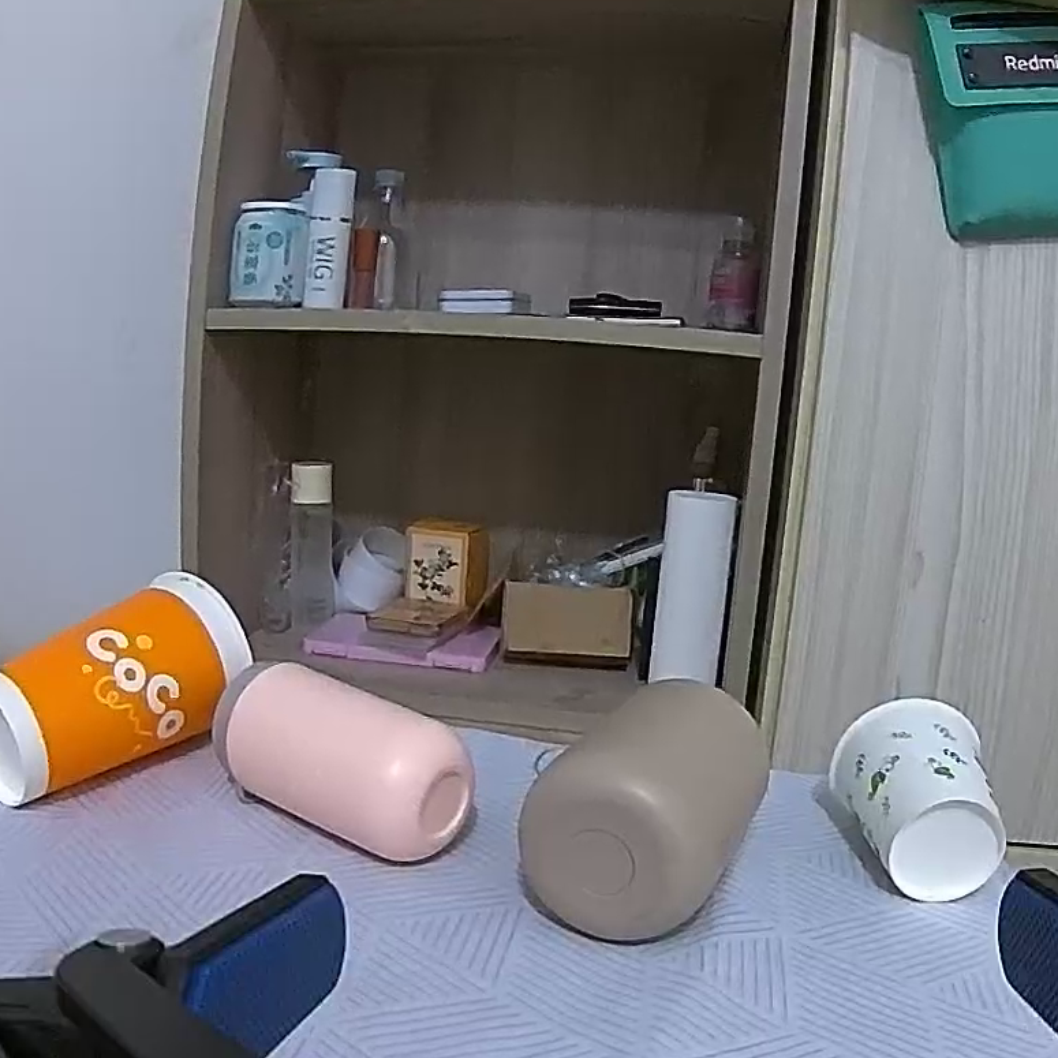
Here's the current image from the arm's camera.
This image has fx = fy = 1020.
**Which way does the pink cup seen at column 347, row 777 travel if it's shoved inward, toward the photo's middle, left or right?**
right

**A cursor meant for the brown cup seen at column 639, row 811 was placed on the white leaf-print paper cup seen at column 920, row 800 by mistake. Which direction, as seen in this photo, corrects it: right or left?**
left

